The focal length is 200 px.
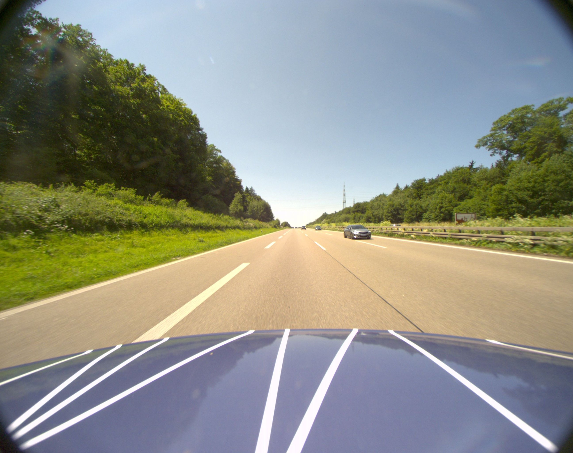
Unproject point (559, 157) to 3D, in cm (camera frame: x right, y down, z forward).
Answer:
(4694, -1223, 3478)

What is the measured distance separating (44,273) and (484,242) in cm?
2019

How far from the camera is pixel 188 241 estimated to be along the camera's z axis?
60.8ft

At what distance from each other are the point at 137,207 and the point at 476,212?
61.8 metres

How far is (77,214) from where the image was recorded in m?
11.3

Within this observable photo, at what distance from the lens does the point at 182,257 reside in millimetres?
11702

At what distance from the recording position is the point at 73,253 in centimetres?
933

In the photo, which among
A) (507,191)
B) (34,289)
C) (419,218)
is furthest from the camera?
(419,218)

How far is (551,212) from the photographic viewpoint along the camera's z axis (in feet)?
109

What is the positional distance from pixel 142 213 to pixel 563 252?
25010mm

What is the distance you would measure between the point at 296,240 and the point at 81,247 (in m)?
16.9

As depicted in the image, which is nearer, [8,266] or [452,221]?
[8,266]

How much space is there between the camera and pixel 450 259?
872 cm

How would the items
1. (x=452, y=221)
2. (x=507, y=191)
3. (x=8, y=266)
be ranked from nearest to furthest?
(x=8, y=266) → (x=507, y=191) → (x=452, y=221)

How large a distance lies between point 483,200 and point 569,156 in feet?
45.2

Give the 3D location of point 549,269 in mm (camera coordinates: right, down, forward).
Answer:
(8592, 1329, 6594)

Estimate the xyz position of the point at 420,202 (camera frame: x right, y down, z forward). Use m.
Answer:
(43.36, -8.61, 65.80)

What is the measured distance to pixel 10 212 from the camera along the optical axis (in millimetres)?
8640

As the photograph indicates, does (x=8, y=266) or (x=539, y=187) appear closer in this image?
(x=8, y=266)

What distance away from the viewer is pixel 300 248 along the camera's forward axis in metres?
14.1

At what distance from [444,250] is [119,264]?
16930 millimetres

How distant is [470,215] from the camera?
125 ft

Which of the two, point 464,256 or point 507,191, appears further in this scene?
point 507,191
